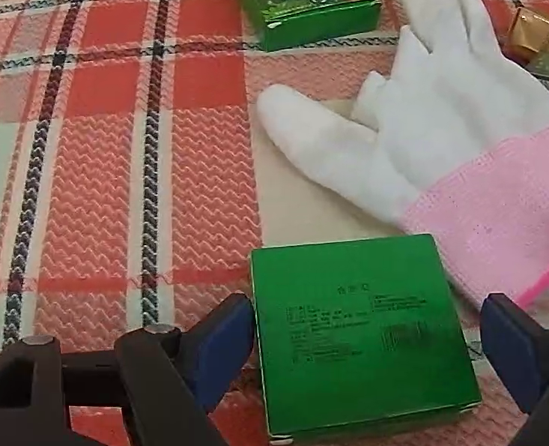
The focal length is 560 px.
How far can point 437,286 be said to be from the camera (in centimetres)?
15.5

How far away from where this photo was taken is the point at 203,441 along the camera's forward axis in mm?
72

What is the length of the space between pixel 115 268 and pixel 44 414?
0.12m

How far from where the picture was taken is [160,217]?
0.20 m

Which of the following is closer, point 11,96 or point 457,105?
point 457,105

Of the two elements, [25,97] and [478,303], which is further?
[25,97]

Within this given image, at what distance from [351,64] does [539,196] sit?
4.45 inches

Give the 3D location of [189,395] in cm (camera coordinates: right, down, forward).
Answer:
(-1.4, 2.7, 8.5)

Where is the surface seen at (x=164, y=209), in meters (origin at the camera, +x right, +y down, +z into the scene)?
(-0.041, -0.005, 0.205)

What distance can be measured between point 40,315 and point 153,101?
105 mm

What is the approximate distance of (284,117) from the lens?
213 millimetres

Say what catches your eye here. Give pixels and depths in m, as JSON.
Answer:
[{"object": "flat green box", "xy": [364, 336], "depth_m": 0.153}]

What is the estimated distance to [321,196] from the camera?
0.21m

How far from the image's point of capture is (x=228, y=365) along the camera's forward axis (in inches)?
5.10

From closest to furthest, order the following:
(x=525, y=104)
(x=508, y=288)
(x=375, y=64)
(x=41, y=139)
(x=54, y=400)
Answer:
(x=54, y=400) < (x=508, y=288) < (x=525, y=104) < (x=41, y=139) < (x=375, y=64)

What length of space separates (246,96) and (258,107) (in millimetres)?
19

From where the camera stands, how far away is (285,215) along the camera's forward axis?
0.669 ft

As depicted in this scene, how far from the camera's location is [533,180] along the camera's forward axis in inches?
7.10
